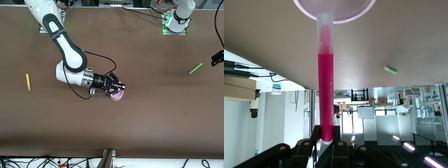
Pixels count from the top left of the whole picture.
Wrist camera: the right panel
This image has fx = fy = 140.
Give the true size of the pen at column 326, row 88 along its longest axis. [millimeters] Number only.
130
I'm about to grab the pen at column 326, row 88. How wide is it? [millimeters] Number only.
14
